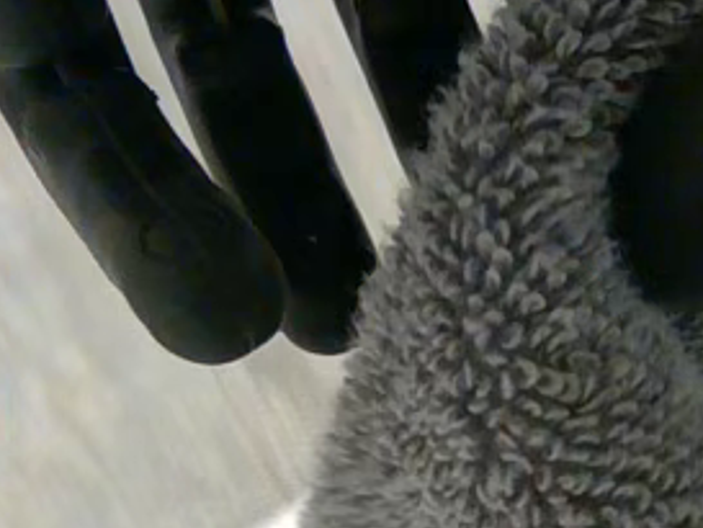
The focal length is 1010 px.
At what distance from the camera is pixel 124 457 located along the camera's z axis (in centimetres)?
71.6

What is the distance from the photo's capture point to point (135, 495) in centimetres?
72.0

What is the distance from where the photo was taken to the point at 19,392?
2.258 feet

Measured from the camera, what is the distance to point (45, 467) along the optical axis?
0.695 m

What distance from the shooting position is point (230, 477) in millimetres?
748

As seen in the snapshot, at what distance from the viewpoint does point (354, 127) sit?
2.581 ft

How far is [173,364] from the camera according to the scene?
730 millimetres

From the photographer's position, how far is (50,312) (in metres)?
0.697

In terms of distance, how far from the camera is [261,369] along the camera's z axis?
2.487 feet
